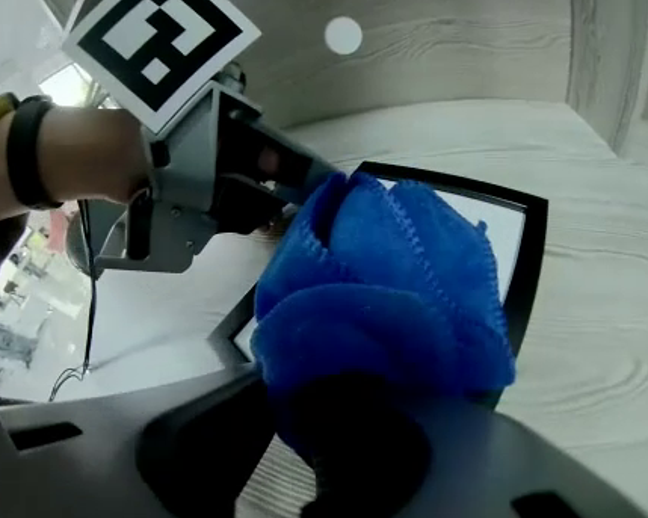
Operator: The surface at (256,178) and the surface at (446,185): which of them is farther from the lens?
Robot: The surface at (446,185)
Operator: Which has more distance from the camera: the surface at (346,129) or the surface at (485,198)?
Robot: The surface at (346,129)
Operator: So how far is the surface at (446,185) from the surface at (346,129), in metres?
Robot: 0.183 m
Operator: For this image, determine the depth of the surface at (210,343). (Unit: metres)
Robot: 0.147 m
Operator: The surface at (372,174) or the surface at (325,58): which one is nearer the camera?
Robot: The surface at (372,174)
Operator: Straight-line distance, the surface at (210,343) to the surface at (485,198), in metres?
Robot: 0.226 m
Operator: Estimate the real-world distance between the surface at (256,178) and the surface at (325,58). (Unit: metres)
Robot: 0.276 m
